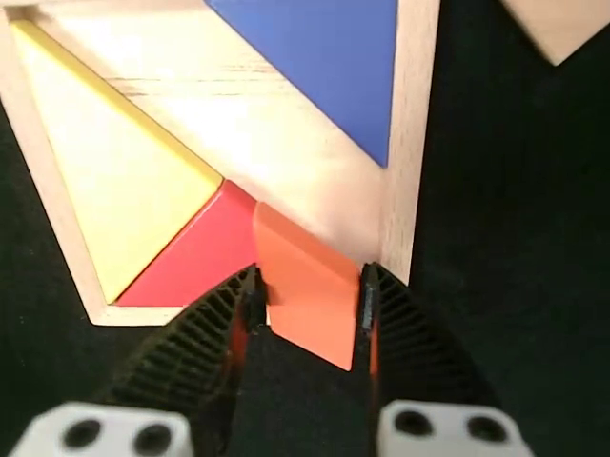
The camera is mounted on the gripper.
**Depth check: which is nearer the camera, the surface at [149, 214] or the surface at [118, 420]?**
The surface at [118, 420]

